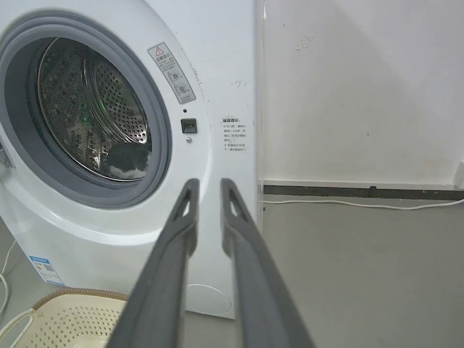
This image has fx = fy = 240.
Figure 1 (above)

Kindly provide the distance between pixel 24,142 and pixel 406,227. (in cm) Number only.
106.1

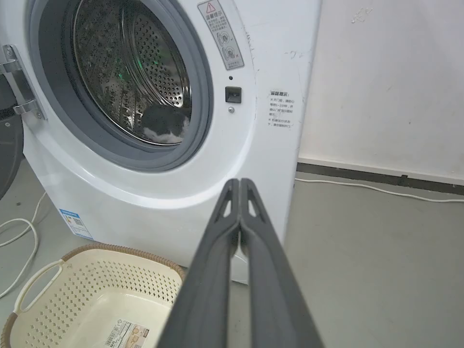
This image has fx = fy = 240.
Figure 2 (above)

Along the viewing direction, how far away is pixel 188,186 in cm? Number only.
45.6

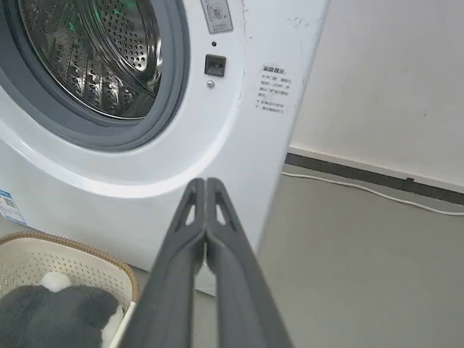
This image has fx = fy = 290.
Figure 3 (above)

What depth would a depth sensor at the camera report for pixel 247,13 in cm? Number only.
26.1

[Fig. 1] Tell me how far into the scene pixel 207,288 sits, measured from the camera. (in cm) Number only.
49.2

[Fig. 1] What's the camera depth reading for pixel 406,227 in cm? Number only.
80.4

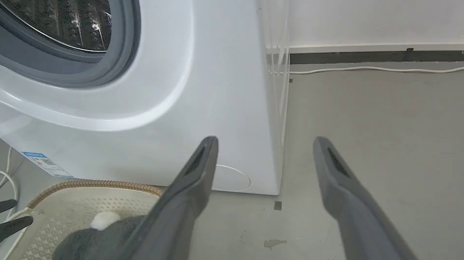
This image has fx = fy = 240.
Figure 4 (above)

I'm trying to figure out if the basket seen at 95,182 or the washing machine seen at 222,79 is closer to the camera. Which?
washing machine

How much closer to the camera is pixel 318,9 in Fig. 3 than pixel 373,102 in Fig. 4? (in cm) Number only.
41.7

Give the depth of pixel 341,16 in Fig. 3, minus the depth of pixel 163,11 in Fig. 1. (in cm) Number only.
46.6

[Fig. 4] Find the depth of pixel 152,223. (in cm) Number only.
7.0

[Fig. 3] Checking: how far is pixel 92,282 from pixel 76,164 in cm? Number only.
23.7

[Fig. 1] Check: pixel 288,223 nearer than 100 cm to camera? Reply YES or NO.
YES

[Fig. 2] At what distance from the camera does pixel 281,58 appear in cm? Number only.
26.4

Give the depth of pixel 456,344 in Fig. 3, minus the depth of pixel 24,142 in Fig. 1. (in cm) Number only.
19.3

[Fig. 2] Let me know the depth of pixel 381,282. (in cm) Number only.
59.1

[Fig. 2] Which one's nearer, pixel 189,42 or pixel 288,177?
pixel 189,42

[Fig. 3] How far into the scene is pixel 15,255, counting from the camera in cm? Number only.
50.0

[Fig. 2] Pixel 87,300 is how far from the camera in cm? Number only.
55.8

